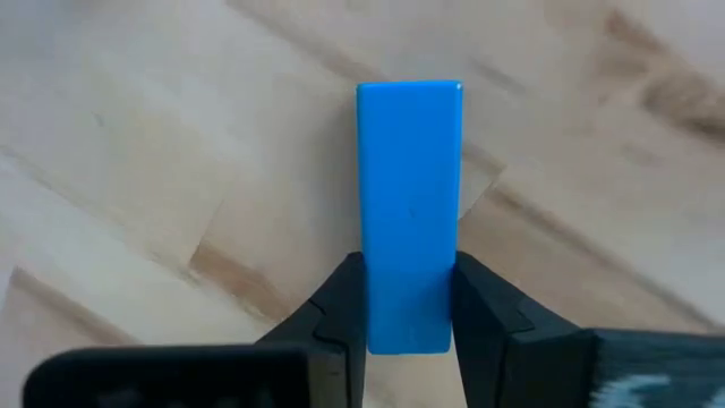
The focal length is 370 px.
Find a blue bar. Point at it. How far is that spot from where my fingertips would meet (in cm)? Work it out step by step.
Where the fingertips would meet: pixel (404, 268), depth: about 10.9 cm
Blue bar: pixel (409, 111), depth: about 8.0 cm
Ahead = object depth - fingertip depth = 8.0 - 10.9 = -2.9 cm
Right of the fingertips: about -0.2 cm
Down from the fingertips: about -3.9 cm
Total distance = sqrt(ahead^2 + right^2 + down^2) = sqrt((-2.9)^2 + (-0.2)^2 + (-3.9)^2) = 4.9 cm
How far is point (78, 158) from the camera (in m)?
0.118
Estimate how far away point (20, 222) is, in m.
0.128
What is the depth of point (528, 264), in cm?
10.9
